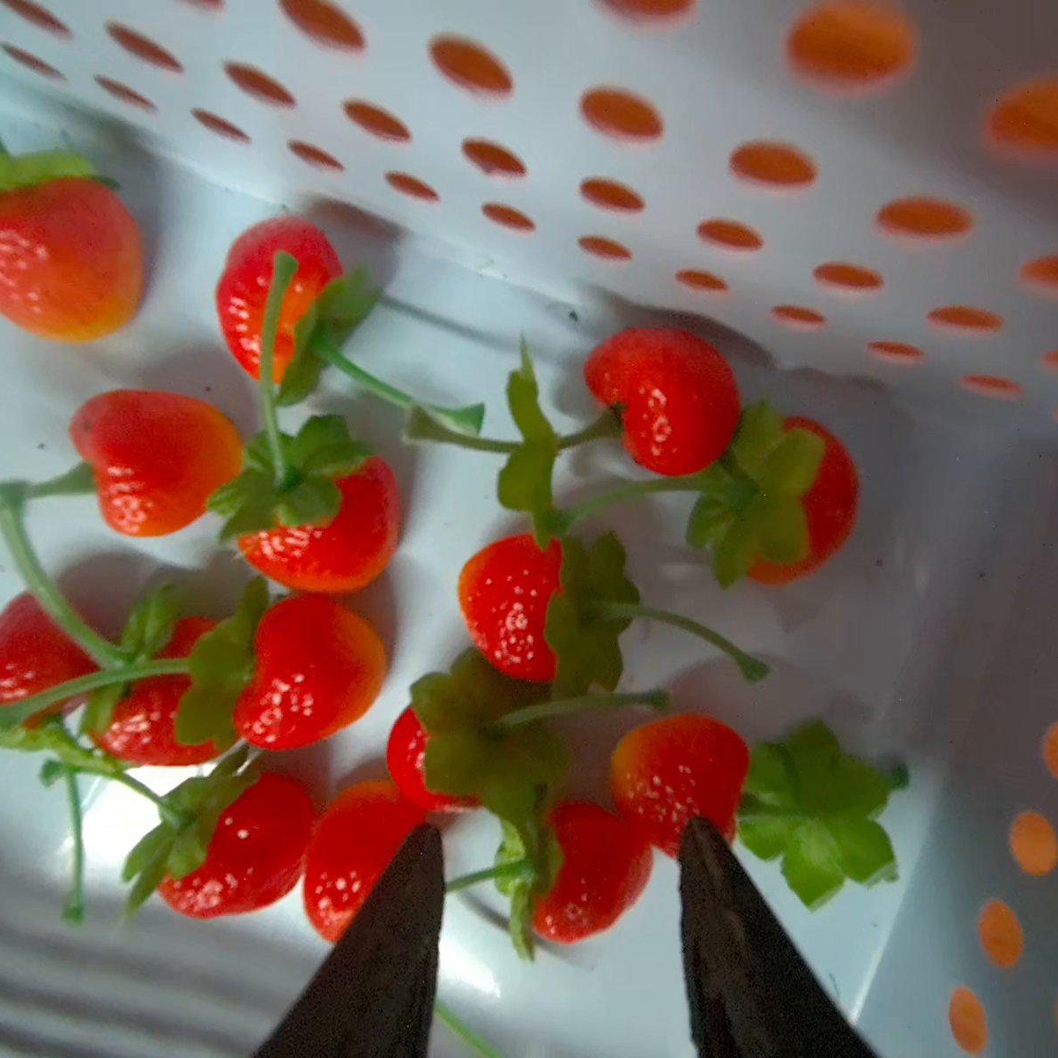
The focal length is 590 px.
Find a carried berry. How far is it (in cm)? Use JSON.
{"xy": [261, 835], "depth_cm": 10.9}
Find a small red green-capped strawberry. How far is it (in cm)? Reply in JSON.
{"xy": [155, 443], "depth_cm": 10.1}
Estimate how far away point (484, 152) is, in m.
0.070
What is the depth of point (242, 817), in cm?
10.8
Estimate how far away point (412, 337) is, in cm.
11.0
